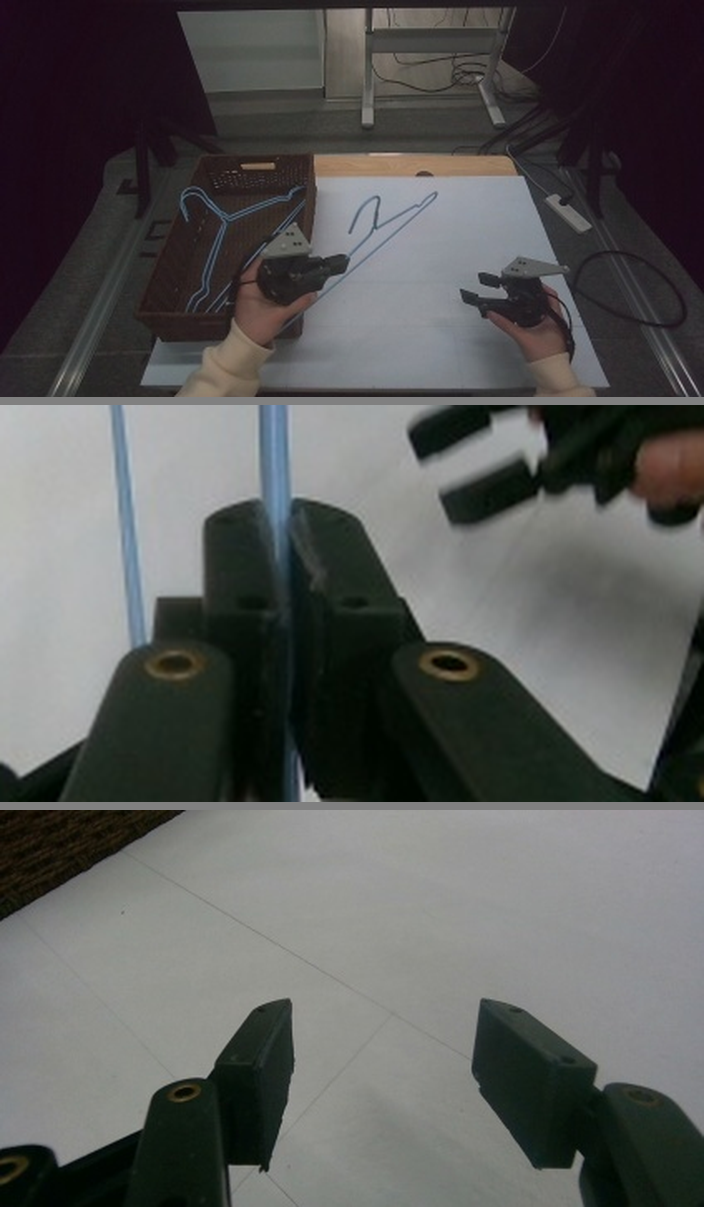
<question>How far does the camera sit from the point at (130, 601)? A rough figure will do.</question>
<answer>The estimated depth of the point at (130, 601) from the camera is 0.32 m.</answer>
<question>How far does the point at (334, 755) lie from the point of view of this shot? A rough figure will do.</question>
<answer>Judging by eye, the point at (334, 755) is 0.09 m from the camera.</answer>
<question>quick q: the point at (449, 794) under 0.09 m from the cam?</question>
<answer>Yes.</answer>
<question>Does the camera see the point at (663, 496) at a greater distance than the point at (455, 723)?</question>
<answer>Yes.</answer>
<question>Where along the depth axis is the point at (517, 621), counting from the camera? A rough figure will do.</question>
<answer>The camera is separated from the point at (517, 621) by 0.39 m.</answer>
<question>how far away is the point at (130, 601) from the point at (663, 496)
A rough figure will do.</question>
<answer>Going straight from the point at (663, 496) to the point at (130, 601) covers 0.25 m.</answer>
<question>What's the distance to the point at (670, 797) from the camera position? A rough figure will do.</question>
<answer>Measured from the camera, the point at (670, 797) is 0.07 m away.</answer>
